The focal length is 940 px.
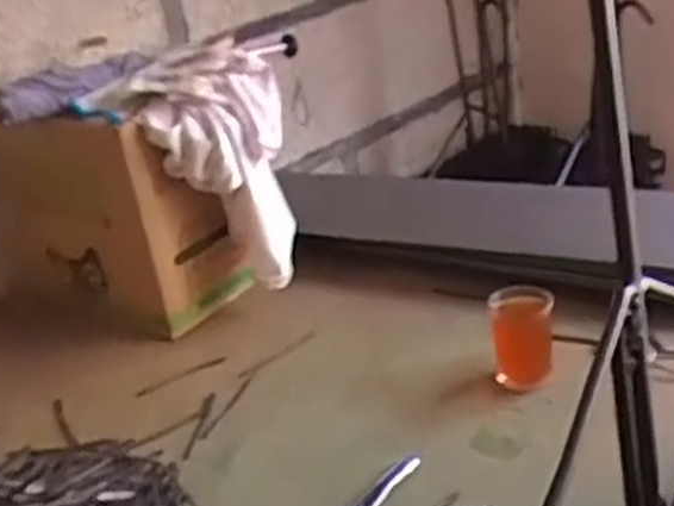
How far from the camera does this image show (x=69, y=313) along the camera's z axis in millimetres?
1064

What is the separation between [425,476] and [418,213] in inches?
18.68

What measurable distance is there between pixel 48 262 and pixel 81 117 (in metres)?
0.251

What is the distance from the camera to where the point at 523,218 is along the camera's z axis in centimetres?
112.8

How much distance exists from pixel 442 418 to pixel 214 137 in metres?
0.345

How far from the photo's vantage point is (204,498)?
745mm

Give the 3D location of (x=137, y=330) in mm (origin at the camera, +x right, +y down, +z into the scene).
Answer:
(-218, 85, 1022)

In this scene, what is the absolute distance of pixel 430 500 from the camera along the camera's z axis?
28.36 inches

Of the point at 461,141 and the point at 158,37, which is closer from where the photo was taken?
the point at 158,37

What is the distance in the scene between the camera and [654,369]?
2.714 feet

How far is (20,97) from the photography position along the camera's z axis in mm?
911

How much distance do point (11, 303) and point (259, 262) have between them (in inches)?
11.89

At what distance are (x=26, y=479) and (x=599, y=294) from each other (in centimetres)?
55.3

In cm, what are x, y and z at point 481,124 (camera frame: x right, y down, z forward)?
(25.5, -22.7, 167.1)

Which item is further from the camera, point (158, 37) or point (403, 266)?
point (158, 37)

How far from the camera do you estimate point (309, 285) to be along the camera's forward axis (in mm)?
1047

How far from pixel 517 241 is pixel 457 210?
3.38 inches

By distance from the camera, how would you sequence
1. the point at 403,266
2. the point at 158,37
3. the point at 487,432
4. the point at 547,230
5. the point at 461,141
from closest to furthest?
the point at 487,432
the point at 403,266
the point at 547,230
the point at 158,37
the point at 461,141

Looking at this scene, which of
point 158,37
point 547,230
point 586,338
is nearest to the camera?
point 586,338

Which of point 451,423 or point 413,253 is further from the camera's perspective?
point 413,253

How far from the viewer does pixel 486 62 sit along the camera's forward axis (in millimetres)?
1843

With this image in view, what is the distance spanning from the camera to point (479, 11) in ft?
5.466

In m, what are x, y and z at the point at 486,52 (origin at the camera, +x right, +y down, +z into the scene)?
(0.288, -0.386, 1.830)
